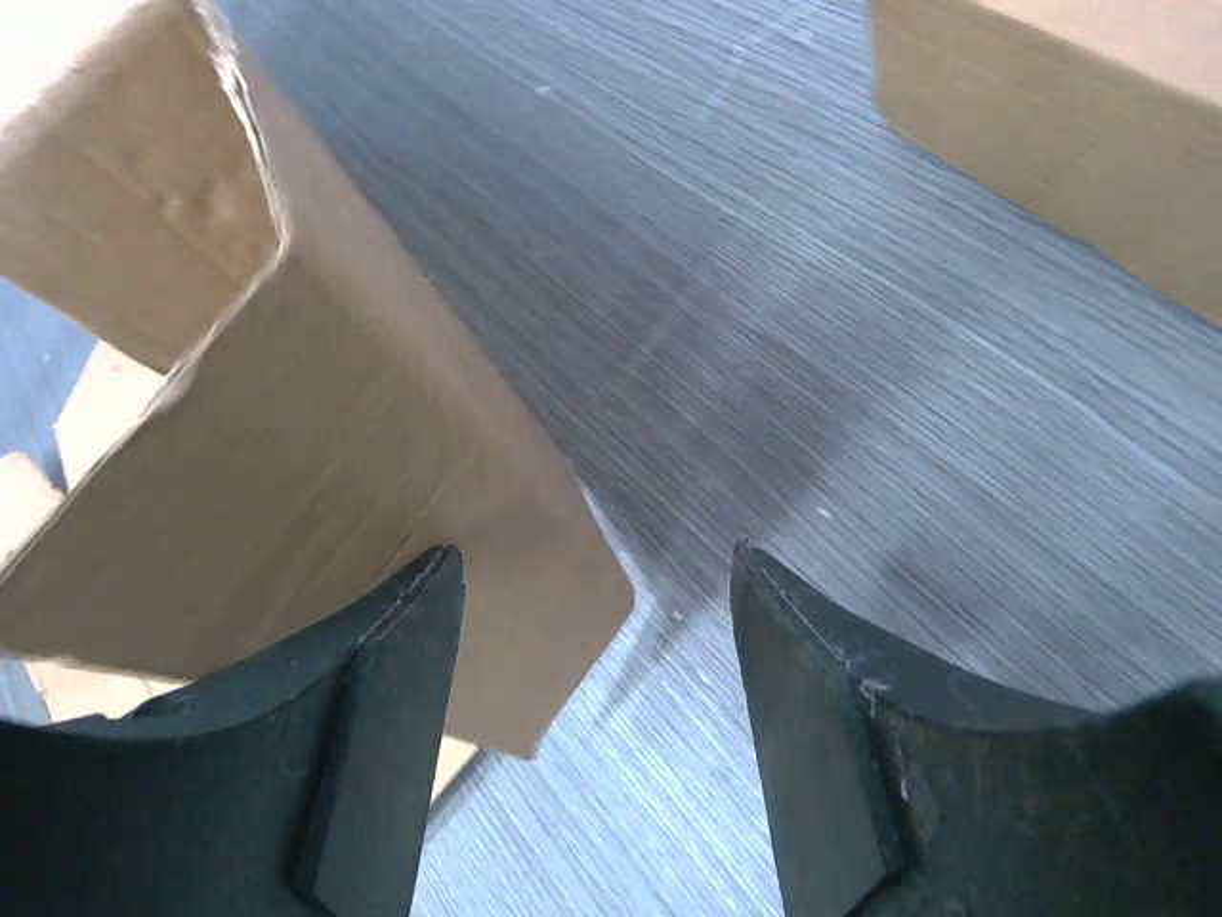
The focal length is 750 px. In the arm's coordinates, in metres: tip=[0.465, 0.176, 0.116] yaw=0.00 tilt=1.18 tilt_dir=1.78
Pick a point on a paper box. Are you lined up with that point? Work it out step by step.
Paper box: at (329, 434)
Going straight down, the gripper lands at: (736, 596)
Error right in the image ~ -0.017 m
Error up in the image ~ 0.013 m
Image right, in the arm's axes = (cos(yaw), sin(yaw)) = (cos(0.00), sin(0.00)) = (1.000, 0.000)
Image up, in the arm's axes = (-sin(yaw), cos(yaw)) = (0.000, 1.000)
Move = error right * image right + error up * image up = -0.017 * (1.000, 0.000) + 0.013 * (0.000, 1.000) = (-0.017, 0.013) m
Goal = tip + move = (0.465, 0.176) + (-0.017, 0.013) = (0.448, 0.189) m
Distance to move = sqrt((-0.017)**2 + 0.013**2) = 0.021 m
Lined up (within 0.02 m)? 0.021 >= 0.02, so no
